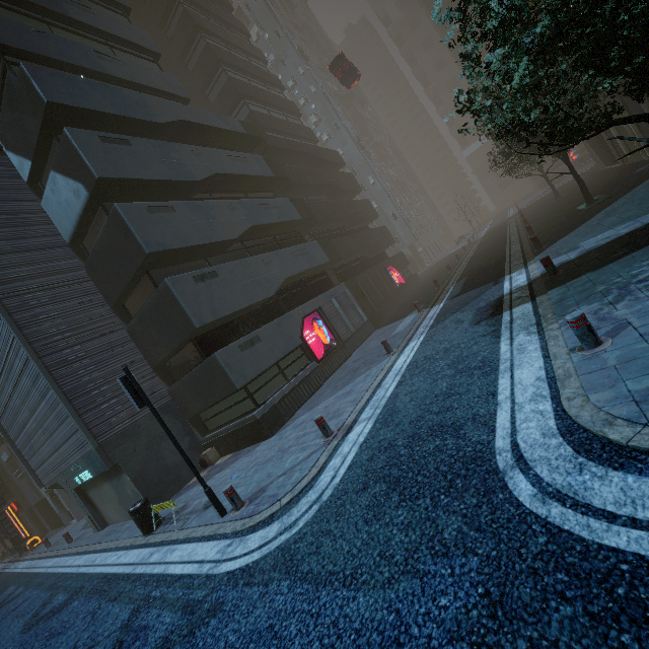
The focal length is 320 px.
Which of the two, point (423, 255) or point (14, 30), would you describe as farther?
point (423, 255)

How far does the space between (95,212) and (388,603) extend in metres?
14.8

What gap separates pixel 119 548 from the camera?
10234 millimetres

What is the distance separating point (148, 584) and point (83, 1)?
25078mm

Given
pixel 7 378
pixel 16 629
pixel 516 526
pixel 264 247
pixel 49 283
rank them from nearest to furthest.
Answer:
1. pixel 516 526
2. pixel 16 629
3. pixel 49 283
4. pixel 7 378
5. pixel 264 247

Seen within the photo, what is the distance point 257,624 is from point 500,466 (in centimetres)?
341

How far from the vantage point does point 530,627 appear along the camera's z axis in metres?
2.27

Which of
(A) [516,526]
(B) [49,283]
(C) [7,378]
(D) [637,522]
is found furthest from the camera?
(C) [7,378]

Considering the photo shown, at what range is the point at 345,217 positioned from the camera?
25.8 m

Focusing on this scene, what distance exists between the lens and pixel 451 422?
17.4ft

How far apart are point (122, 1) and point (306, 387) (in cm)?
2360

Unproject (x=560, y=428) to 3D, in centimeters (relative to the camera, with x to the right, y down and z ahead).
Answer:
(278, 122, 382)

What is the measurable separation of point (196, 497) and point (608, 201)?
19.1m

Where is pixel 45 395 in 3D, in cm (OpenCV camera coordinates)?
(-1002, 256, 1163)

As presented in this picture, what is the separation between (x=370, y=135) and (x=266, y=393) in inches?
2592

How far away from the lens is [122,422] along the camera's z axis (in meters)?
11.7

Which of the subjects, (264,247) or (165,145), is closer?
(165,145)

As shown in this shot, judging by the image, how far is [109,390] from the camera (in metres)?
11.9

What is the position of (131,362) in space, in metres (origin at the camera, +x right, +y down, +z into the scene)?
(-7.65, 1.51, 12.85)

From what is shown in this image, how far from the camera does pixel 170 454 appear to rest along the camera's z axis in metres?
12.4

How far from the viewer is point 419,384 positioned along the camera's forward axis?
761 centimetres

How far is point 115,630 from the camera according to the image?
18.6ft

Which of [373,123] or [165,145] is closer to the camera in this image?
[165,145]
